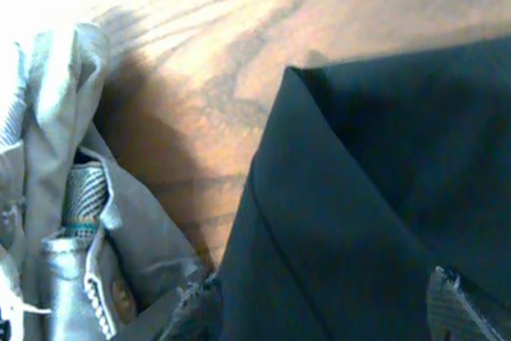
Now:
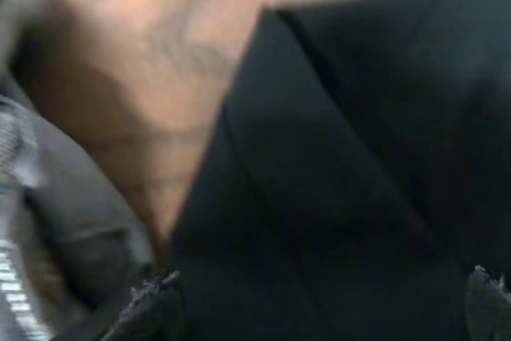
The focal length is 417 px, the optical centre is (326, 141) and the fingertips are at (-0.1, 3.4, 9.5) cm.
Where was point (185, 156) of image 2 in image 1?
[234, 197]
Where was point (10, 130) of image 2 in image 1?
[99, 182]
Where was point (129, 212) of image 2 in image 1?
[189, 248]
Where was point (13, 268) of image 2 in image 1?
[99, 297]
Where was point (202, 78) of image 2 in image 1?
[248, 130]
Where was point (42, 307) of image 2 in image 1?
[117, 327]
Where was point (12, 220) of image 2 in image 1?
[97, 256]
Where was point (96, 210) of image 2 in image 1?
[162, 246]
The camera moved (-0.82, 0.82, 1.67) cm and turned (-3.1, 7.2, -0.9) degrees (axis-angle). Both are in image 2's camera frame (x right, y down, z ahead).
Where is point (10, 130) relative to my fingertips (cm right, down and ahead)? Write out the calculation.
Match in image 1: (99, 182)
Lens distortion: small
With the camera's turn undone = (99, 182) rotated by (3.1, -7.2, 0.9) degrees = (26, 157)
Disparity in y = 157 - 130 = 27 px
Pixels from centre = 157 - 141 = 16 px
Depth = (focal length * move down - pixels from centre * move ahead) / disparity = (417 * 0.82 - 16 * 1.67) / 27 = (341.94 - 26.72) / 27 = 315.22 / 27 = 11.7 cm
Right of the camera = (x - centre x) * depth / focal length = (10 - 326) * 11.7 / 417 = -8.9 cm
Down from the camera = (y - centre y) * depth / focal length = (130 - 141) * 11.7 / 417 = -0.3 cm
Offset = (right, down, depth) - fingertips = (-8.9, -0.3, 11.7) - (-0.1, 3.4, 9.5) = (-8.8, -3.7, 2.2) cm
Between the fingers? no
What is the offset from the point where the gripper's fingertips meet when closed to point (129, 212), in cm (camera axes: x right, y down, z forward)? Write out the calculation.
Match in image 1: (189, 248)
Lens distortion: small
With the camera's turn undone = (189, 248) rotated by (3.1, -7.2, 0.9) degrees = (129, 226)
Disparity in y = 226 - 212 = 14 px
Pixels from centre = 226 - 141 = 85 px
Depth = (focal length * move down - pixels from centre * move ahead) / disparity = (417 * 0.82 - 85 * 1.67) / 14 = (341.94 - 141.95) / 14 = 199.99 / 14 = 14.3 cm
Right of the camera = (x - centre x) * depth / focal length = (129 - 326) * 14.3 / 417 = -6.8 cm
Down from the camera = (y - centre y) * depth / focal length = (212 - 141) * 14.3 / 417 = 2.4 cm
Offset = (right, down, depth) - fingertips = (-6.8, 2.4, 14.3) - (-0.1, 3.4, 9.5) = (-6.7, -1.0, 4.8) cm
Between the fingers? no
